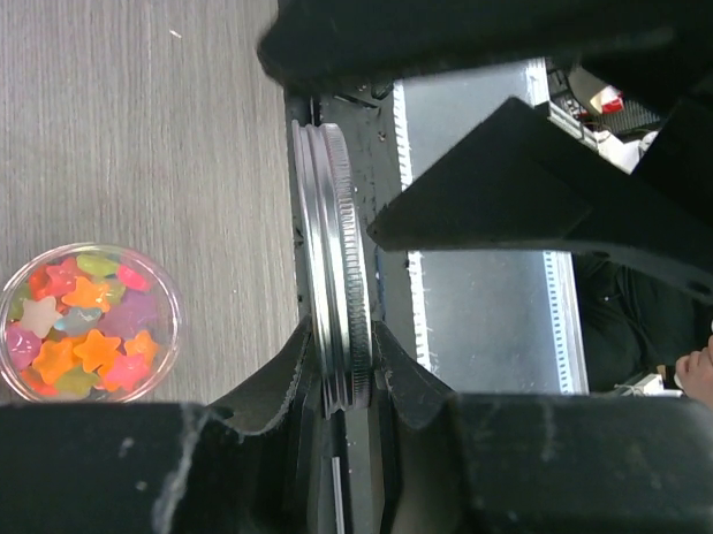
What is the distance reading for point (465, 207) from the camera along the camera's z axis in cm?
15.8

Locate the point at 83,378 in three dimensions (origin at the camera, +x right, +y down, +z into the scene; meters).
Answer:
(-0.138, 0.056, 0.225)

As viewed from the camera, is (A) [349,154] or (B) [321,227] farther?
(A) [349,154]

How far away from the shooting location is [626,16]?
0.07 metres

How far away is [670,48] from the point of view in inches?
4.74

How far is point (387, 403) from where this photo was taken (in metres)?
0.08

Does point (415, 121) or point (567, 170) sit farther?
point (415, 121)

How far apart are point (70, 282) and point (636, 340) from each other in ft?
3.57

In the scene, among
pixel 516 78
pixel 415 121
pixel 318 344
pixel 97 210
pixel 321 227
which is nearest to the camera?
pixel 321 227

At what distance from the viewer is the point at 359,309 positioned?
95mm

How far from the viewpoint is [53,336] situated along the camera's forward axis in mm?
221

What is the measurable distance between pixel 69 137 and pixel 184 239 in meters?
0.09

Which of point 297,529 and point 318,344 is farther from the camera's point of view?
point 318,344

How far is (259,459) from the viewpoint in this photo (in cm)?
4.8

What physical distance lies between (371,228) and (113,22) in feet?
0.85

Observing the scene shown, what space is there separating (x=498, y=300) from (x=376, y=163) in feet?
0.89

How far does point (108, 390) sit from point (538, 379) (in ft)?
1.96

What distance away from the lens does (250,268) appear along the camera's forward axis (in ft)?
1.13

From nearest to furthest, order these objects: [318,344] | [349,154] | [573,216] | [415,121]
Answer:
[318,344] < [573,216] < [349,154] < [415,121]

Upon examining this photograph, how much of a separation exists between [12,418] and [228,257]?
30.9 centimetres

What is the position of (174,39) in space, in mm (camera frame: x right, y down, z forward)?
(-132, -165, 327)

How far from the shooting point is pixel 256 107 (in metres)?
0.37

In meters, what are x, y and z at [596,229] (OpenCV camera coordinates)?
(0.078, -0.012, 0.146)
